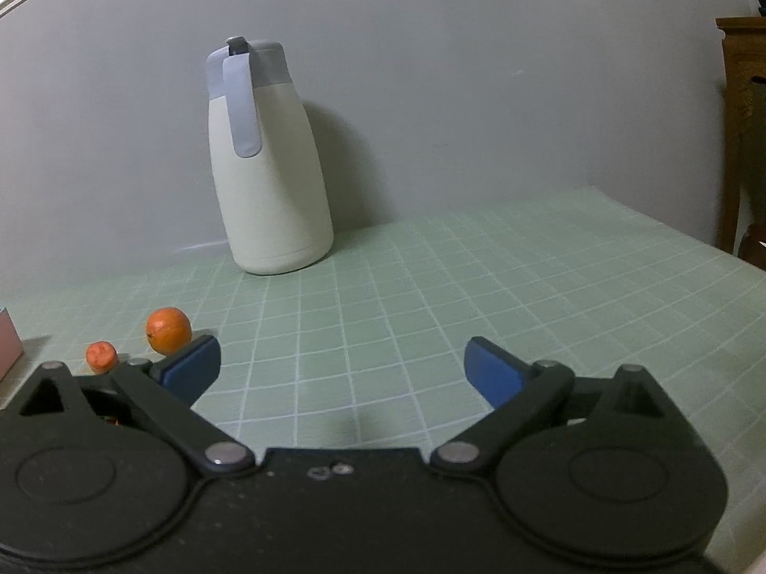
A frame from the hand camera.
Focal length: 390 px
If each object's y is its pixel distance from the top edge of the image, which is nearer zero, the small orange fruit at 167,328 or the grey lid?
the grey lid
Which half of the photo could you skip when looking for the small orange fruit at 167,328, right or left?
right
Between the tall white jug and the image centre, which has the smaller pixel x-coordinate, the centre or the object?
the object
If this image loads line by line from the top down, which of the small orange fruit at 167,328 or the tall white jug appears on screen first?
the tall white jug
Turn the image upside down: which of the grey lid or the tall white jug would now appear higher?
the tall white jug
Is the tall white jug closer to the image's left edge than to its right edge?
yes
